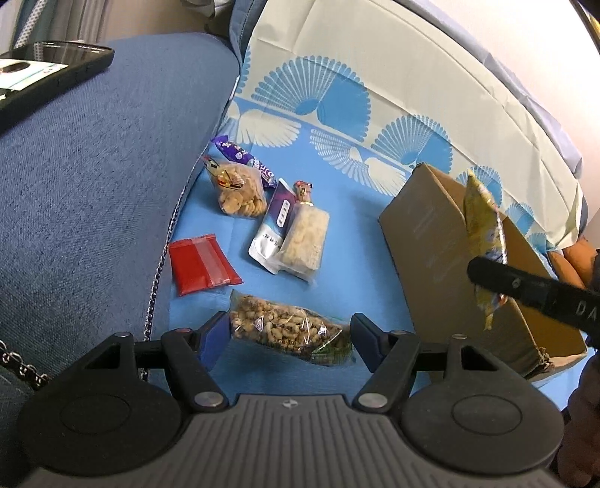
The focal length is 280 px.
Q: Need to know the nearer one: the point at <501, 138> or the pale cracker pack. Write "null" for anything that's not in the picture.
A: pale cracker pack
Q: At which pixel can you see the blue sofa cover, and how far away, in centimetres? Write "null" for anything that's not in the picture.
A: <348, 225>, 42 cm
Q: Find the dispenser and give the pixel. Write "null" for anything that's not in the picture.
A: null
Q: Estimate the camera's range to the cardboard box near <431, 240>. I need it in centimetres. Round it. Number only. Write "null" for anything that's not in the picture.
A: 33
